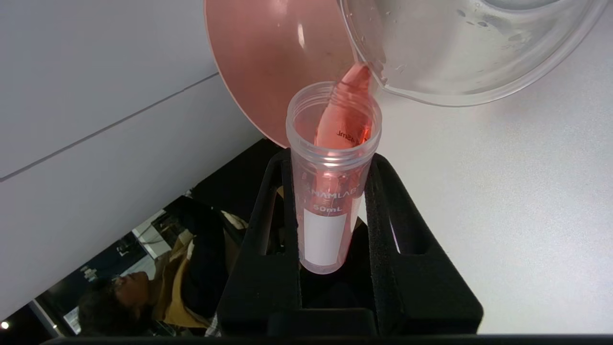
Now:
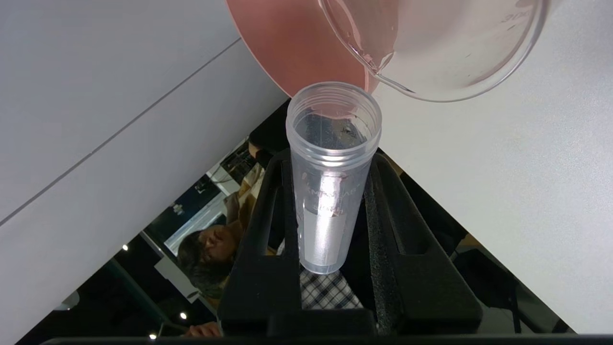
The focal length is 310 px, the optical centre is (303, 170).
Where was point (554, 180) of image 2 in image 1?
[520, 225]
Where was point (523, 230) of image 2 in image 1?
[487, 282]
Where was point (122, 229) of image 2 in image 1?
[14, 289]
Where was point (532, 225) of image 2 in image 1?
[496, 276]
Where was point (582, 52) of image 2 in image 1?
[550, 96]
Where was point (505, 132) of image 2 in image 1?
[475, 175]
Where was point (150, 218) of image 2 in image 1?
[58, 275]
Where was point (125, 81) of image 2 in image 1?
[67, 95]
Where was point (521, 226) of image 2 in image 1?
[486, 278]
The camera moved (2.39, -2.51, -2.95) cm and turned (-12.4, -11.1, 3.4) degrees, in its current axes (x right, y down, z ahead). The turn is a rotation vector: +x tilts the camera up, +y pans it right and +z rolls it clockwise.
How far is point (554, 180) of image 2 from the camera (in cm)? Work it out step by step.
Match in image 1: (520, 225)
Lens distortion: small
Without the rotation = (520, 225) rotated by (12.4, 11.1, -3.4) degrees = (623, 144)
Disparity in x = 623 − 554 = 69 px
Pixels from centre = 623 − 303 = 320 px
Depth = (focal length × move right − pixels from centre × move ahead) / disparity = (310 × 2.39 − 320 × (-2.95)) / 69 = (740.9 − (-944)) / 69 = 1684.9 / 69 = 24.4 cm
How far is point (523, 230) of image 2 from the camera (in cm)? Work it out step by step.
Match in image 1: (487, 282)
Lens distortion: small
Without the rotation = (487, 282) rotated by (12.4, 11.1, -3.4) degrees = (572, 208)
Disparity in x = 572 − 523 = 49 px
Pixels from centre = 572 − 303 = 269 px
Depth = (focal length × move right − pixels from centre × move ahead) / disparity = (310 × 2.39 − 269 × (-2.95)) / 49 = (740.9 − (-793.55)) / 49 = 1534.45 / 49 = 31.3 cm
